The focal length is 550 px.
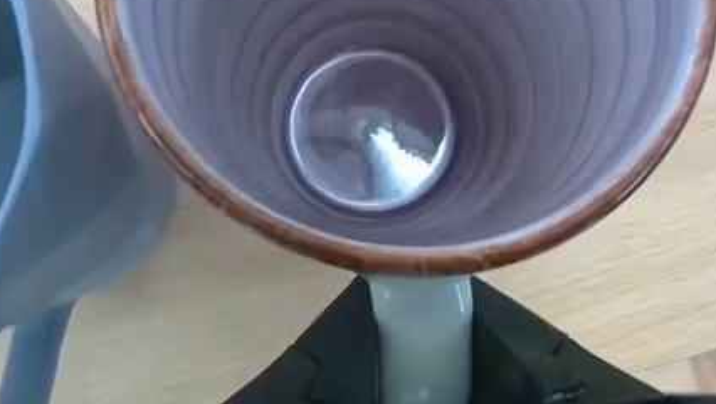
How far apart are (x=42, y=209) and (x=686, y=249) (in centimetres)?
18.5

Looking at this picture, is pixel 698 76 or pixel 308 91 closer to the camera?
pixel 698 76

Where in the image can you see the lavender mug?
(400, 63)

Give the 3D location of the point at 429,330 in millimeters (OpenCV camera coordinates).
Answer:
(11, 20, 84)

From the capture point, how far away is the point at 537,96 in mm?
112

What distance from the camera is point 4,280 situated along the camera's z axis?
8.0 cm

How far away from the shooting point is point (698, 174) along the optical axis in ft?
0.597

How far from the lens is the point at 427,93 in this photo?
15.5cm

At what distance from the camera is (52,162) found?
0.265 feet

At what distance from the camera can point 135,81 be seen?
0.066 m

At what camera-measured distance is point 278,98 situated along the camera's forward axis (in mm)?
146

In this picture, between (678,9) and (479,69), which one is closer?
(678,9)

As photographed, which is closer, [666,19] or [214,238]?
[666,19]

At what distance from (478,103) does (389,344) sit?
0.249 feet

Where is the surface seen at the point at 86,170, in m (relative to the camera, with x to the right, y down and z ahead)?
(-0.047, -0.005, 0.093)

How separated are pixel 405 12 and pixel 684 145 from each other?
0.366 feet

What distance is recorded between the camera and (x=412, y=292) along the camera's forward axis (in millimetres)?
85

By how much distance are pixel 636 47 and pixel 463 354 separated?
0.053m
